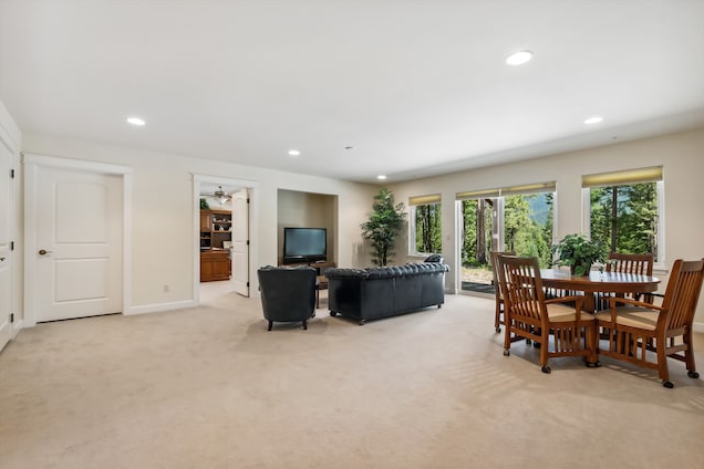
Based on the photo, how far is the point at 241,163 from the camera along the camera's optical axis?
226 inches

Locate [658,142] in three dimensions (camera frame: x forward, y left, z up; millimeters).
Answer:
(4201, -3853, 1164)

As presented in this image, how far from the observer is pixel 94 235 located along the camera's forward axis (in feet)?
15.1

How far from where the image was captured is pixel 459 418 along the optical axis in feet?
6.73

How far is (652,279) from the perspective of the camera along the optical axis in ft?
9.72

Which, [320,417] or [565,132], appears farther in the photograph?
[565,132]

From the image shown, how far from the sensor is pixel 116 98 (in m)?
3.09

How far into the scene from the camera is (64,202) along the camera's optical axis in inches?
174

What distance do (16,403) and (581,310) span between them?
4502mm

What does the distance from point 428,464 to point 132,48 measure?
3.10m

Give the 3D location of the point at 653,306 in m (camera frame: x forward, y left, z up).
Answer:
(2.58, -2.33, -0.56)

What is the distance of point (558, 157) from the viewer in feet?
16.7

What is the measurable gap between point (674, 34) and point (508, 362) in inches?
104

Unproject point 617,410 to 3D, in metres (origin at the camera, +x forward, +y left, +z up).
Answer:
(2.14, -1.70, -1.13)

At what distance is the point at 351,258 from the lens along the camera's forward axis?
768 centimetres

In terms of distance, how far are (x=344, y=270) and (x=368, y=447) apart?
2711mm

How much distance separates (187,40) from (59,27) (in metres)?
0.73

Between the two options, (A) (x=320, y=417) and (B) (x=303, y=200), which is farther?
(B) (x=303, y=200)

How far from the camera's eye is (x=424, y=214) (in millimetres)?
7445

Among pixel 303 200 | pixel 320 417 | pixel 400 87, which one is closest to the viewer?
pixel 320 417

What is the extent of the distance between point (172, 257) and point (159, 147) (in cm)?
163

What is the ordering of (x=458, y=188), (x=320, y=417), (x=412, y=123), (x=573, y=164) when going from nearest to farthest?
1. (x=320, y=417)
2. (x=412, y=123)
3. (x=573, y=164)
4. (x=458, y=188)
